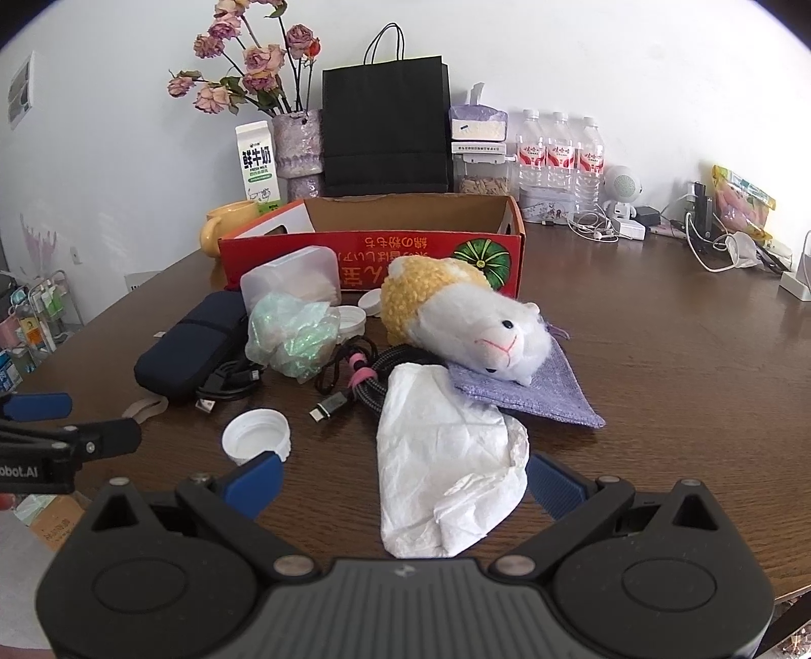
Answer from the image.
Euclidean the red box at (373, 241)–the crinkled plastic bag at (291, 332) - 6 inches
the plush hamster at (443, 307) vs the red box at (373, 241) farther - the red box
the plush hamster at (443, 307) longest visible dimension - 4 inches
